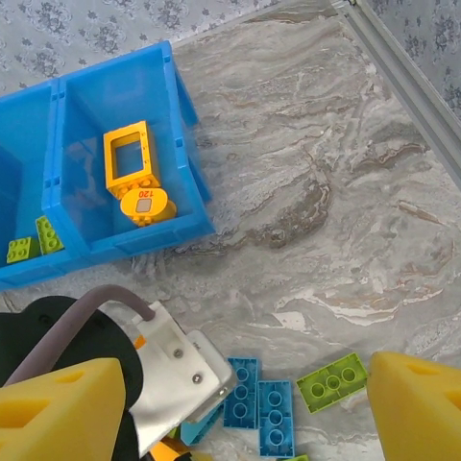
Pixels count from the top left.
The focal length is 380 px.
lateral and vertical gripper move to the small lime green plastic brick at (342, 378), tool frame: 9.3cm to the right and 19.6cm down.
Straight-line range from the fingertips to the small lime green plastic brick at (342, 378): 28.3cm.
